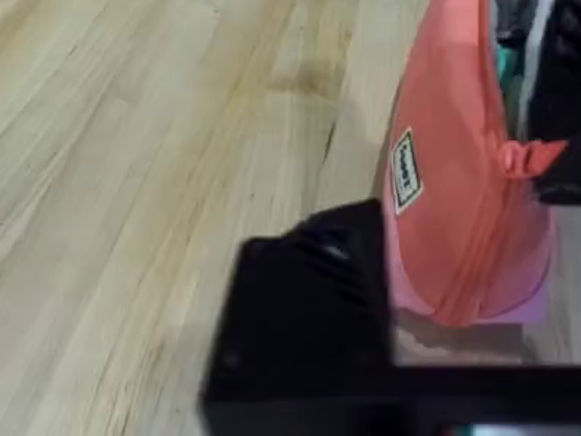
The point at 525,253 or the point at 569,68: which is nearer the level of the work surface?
The point at 525,253.
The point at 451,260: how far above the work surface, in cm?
Around 6.5 cm.
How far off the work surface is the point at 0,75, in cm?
Around 0.0 cm.
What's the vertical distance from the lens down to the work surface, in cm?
Around 24.8 cm.
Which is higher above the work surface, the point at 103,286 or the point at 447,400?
The point at 447,400.
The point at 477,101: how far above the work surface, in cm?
Around 11.7 cm.
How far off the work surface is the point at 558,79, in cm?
Around 13.8 cm.
